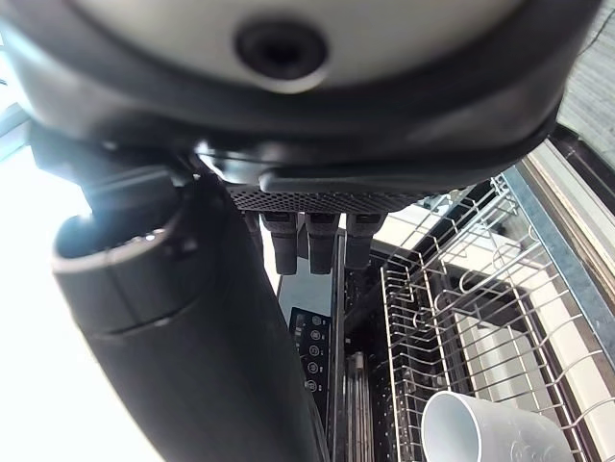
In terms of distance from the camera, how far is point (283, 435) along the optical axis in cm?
7.3

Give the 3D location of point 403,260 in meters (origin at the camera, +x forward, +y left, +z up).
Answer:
(0.561, -0.187, -0.036)

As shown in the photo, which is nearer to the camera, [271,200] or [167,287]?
[167,287]

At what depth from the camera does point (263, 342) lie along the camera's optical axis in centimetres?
6.6

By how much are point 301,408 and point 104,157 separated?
7.5 cm

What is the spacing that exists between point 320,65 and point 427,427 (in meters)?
0.315

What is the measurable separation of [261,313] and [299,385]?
0.093 feet

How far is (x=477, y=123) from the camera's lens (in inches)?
1.96

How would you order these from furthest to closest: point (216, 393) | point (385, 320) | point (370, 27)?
1. point (385, 320)
2. point (216, 393)
3. point (370, 27)

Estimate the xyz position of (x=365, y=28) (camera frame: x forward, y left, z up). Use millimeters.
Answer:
(38, -8, 28)

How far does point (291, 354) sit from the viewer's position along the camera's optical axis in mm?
78

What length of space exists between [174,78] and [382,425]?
1.465 feet

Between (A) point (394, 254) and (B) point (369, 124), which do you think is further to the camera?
(A) point (394, 254)

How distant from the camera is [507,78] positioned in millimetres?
44

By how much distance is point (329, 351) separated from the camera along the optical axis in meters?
0.389

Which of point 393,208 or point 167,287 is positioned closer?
point 167,287

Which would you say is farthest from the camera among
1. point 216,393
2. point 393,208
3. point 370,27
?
point 393,208

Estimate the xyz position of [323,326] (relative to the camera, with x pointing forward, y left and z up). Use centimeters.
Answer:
(40.7, -2.4, -11.9)

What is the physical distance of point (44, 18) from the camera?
3.7 cm

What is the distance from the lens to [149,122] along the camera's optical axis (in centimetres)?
4.7

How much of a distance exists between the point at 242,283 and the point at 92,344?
1.10 inches

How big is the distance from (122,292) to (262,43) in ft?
0.141

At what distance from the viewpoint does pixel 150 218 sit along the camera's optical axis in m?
0.053
